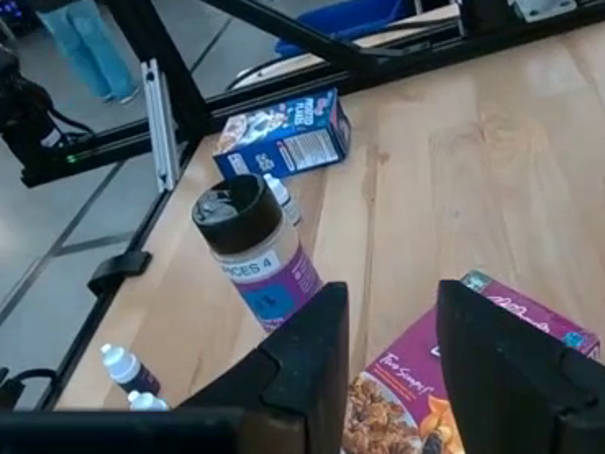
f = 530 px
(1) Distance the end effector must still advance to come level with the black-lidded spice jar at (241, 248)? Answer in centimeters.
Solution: about 15.6 centimeters
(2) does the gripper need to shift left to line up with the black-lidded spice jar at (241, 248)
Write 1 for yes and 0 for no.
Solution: 1
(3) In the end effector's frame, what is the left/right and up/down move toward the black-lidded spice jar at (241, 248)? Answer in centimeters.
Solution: left: 6.1 centimeters, down: 5.9 centimeters
